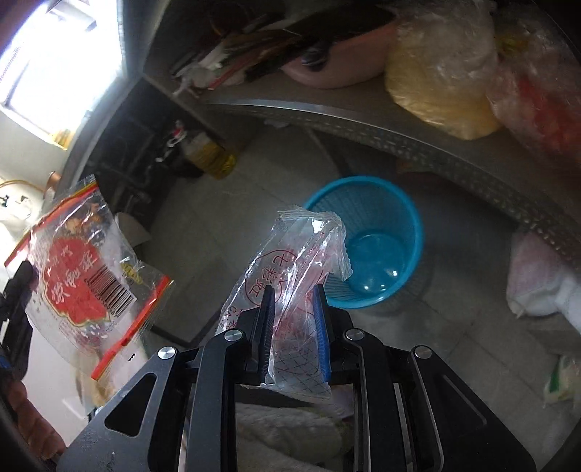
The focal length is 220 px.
The surface at (241, 191) is how far from the camera? Reply in plain English.
=> Depth: 91 centimeters.
Which lies at the greater depth: the surface at (338, 361) or the surface at (447, 163)? Reply in plain English.
=> That's the surface at (447, 163).
Checking: how far is the surface at (456, 345) from my camera right now? Reply in plain English.
=> 38 centimeters, roughly.
What's the camera's distance to the surface at (200, 229)? Reply in plain English.
=> Somewhere near 99 centimeters.
What's the range from the camera to the surface at (359, 186)? Reply in plain English.
=> Around 42 centimeters.
